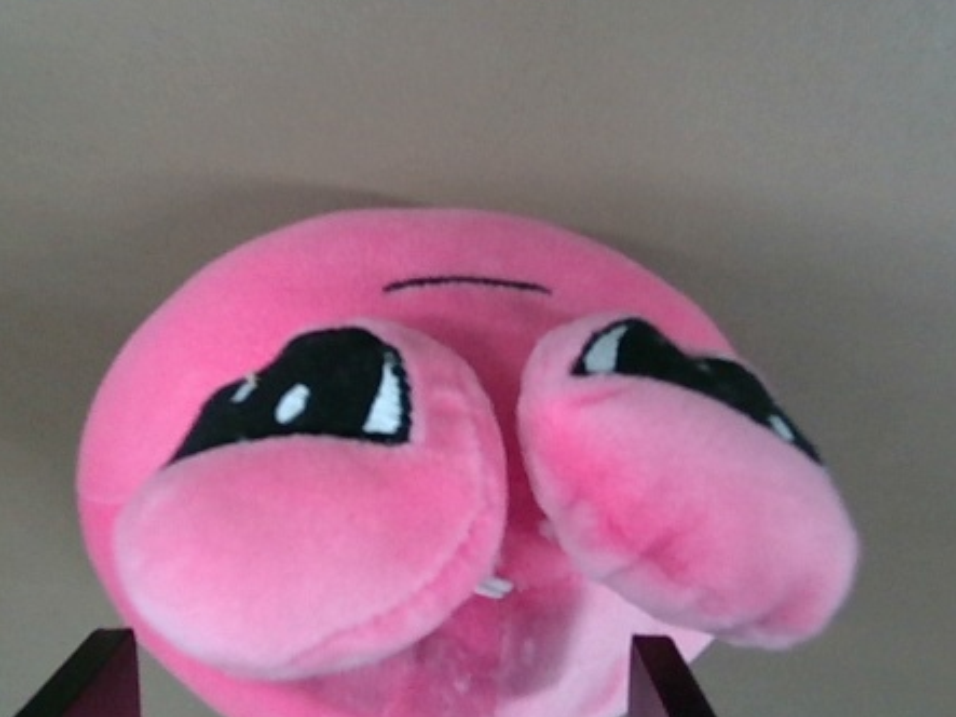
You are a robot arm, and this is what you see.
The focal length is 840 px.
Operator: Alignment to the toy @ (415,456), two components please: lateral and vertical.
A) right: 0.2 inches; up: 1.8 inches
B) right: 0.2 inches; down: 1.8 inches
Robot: A)
